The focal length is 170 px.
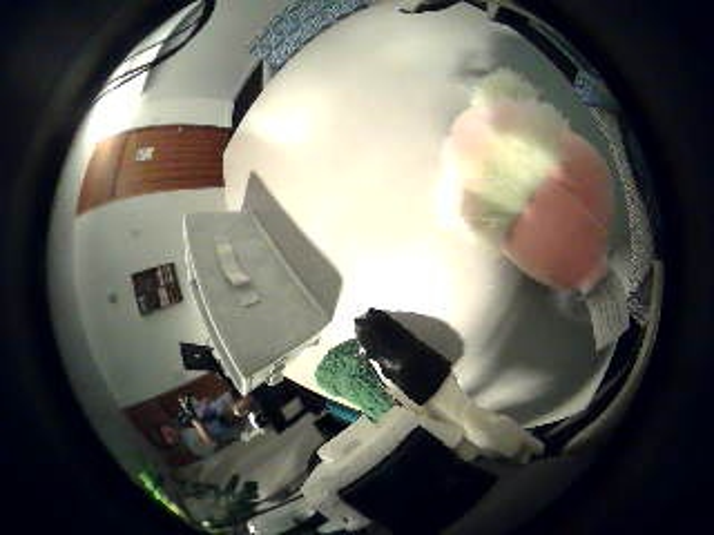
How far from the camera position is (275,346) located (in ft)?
0.627

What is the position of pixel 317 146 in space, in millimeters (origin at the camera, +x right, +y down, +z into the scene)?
(-53, -172, 211)

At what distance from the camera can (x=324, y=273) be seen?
0.254 metres

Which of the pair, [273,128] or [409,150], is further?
[273,128]

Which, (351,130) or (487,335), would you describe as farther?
(351,130)

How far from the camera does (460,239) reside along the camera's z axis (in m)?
0.143

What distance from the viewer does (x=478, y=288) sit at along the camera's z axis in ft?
0.464

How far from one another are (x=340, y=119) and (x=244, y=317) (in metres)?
0.297

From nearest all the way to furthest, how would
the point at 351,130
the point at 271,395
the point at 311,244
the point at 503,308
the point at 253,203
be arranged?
1. the point at 503,308
2. the point at 351,130
3. the point at 311,244
4. the point at 253,203
5. the point at 271,395

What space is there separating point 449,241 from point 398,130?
132 millimetres

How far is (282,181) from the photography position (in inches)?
10.64

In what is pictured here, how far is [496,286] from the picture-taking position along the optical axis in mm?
131

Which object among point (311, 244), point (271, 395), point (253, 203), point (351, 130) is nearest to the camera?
point (351, 130)

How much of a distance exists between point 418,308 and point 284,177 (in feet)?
0.974

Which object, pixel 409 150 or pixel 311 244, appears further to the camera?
pixel 311 244

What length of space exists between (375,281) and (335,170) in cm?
15.5

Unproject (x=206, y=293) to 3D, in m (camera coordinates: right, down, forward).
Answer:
(-0.200, 0.041, 0.179)

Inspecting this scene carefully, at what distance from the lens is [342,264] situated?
0.759 ft

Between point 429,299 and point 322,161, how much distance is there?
0.749 feet

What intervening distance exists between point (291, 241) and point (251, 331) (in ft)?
0.529

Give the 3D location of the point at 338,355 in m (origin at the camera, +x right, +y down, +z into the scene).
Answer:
(-0.018, 0.106, 0.177)

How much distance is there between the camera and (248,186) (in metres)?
0.345

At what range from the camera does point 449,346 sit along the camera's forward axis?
0.168 m
